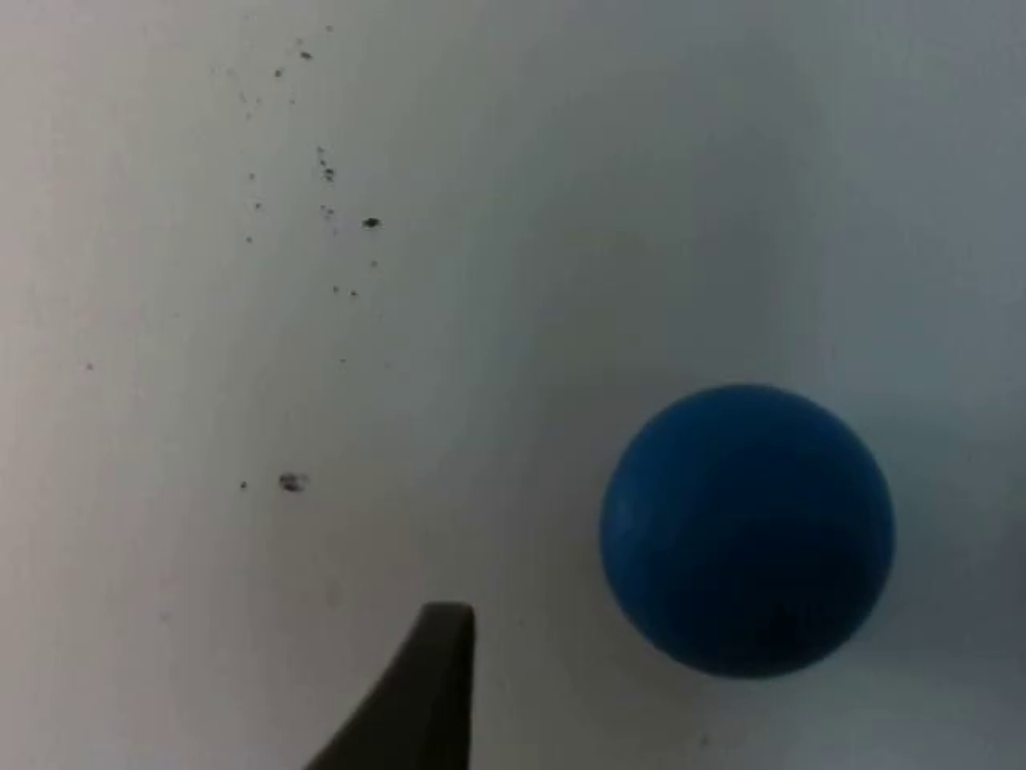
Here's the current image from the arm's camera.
How broad is the ball at pixel (747,525)? Round it. Say it as you would aloud. four centimetres
What's the distance from my viewpoint to the ball at pixel (747,525)? Round it. Say it as you would aloud. fourteen centimetres
